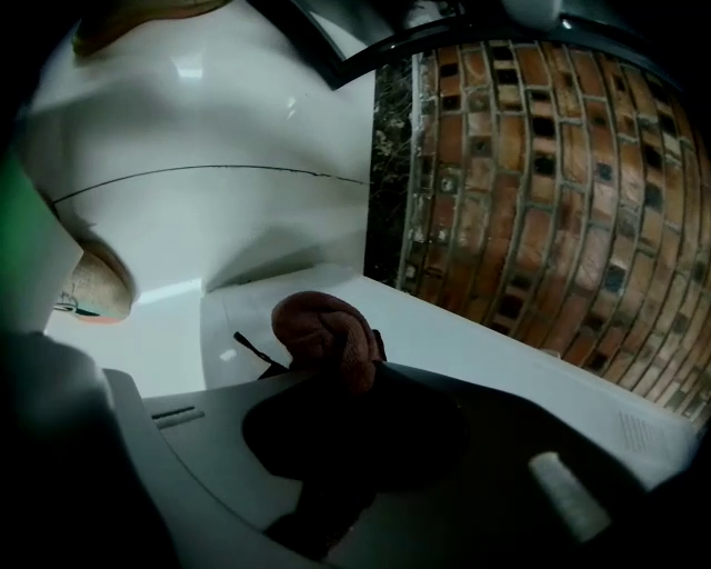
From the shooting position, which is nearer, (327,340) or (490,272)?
(327,340)

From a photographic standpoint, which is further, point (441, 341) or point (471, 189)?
point (471, 189)

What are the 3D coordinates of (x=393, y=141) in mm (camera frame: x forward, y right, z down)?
(325, 84, -322)

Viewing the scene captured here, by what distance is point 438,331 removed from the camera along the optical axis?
0.594 ft

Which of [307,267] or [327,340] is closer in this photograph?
[327,340]

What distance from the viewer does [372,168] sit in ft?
1.254

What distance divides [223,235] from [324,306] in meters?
0.234

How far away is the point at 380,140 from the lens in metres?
0.344

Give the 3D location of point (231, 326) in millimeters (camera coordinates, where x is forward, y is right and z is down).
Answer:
(160, -143, 54)

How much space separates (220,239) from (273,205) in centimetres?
10.8

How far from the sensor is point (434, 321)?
0.648ft

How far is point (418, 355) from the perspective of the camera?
15.0 cm

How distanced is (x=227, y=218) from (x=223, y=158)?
0.318 feet

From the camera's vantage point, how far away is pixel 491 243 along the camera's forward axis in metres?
0.266

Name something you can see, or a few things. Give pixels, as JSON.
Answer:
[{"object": "cloth", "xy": [328, 340]}]

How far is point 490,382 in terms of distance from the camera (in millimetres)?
113

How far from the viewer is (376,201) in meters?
0.406

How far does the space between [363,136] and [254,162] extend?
0.896 ft
